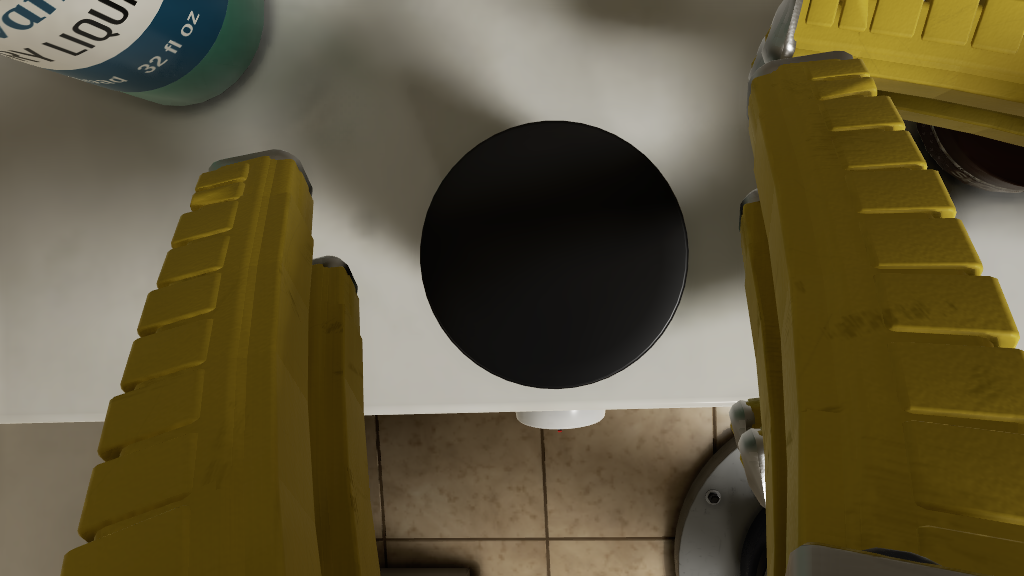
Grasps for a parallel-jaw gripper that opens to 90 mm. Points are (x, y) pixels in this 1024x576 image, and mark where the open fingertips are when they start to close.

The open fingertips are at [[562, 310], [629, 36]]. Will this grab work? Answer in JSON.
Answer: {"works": false, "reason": "finger_hits_object"}

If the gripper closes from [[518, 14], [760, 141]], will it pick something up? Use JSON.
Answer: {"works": false, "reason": "misses"}

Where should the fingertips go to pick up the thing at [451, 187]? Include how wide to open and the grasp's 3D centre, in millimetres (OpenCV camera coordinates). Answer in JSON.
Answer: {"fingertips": [[454, 155], [655, 352]], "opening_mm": 90, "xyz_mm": [14, -11, 207]}

